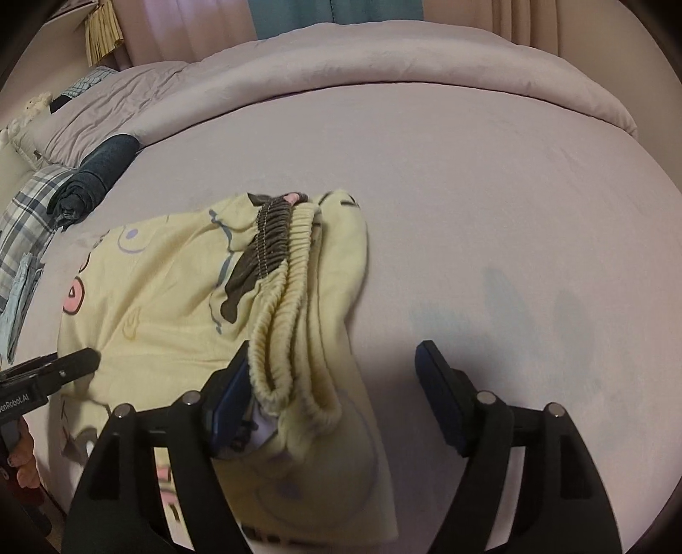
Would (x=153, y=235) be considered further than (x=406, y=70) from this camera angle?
No

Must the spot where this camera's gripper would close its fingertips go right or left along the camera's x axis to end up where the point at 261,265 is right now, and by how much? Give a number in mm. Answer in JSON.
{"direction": "left", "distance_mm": 36}

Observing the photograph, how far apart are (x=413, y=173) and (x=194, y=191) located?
0.22m

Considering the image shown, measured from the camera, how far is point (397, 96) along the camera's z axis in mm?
298

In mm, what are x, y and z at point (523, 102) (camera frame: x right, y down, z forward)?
(296, -288, 278)

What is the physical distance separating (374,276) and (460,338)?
0.06 m

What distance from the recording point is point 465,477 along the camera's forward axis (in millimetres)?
42

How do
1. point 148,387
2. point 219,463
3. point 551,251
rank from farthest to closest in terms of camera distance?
point 551,251 → point 148,387 → point 219,463

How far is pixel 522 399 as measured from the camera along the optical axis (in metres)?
0.09

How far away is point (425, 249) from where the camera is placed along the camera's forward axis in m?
0.14

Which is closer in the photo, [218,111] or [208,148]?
[208,148]

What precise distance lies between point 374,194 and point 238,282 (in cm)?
11.3

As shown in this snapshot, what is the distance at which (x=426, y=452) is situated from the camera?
0.277 ft

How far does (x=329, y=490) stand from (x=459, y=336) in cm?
8.7

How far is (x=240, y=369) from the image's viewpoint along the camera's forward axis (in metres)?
0.08

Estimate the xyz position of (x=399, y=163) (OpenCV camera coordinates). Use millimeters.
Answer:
(45, -94, 196)

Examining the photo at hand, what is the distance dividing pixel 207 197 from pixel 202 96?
0.35 meters

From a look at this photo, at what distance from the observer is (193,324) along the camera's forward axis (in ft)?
0.40

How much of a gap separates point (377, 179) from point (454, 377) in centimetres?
15.2

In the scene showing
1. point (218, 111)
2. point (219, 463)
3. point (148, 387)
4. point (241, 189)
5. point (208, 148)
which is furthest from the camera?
point (218, 111)

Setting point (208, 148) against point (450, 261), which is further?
point (208, 148)

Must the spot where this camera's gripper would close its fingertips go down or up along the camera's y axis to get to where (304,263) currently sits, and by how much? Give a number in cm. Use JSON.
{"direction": "up", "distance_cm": 4.2}

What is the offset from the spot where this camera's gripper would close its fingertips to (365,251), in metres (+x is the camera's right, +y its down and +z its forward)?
(0.010, -0.050, 0.003)

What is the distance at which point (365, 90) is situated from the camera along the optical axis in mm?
331

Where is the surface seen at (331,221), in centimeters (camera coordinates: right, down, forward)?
(-0.7, -2.9, 13.2)

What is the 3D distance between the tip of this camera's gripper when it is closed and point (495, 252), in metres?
0.10

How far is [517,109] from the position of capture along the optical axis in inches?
10.23
